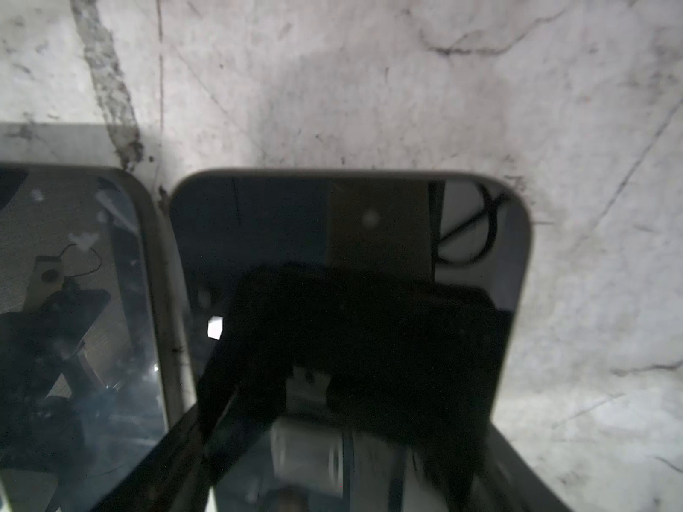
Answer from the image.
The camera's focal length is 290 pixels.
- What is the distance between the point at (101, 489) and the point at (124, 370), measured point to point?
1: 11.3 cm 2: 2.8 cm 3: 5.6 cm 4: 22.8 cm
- 3
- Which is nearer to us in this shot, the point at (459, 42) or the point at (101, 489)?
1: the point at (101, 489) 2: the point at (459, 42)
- 2
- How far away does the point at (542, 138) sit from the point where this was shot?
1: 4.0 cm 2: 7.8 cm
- 2
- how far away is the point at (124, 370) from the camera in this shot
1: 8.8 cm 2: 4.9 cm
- 1
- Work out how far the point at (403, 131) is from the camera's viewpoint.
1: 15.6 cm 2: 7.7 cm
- 2
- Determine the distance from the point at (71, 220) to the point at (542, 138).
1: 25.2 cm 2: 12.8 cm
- 2
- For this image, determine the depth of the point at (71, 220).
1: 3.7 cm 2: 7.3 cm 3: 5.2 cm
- 2
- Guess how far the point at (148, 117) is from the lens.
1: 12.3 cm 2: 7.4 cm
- 2
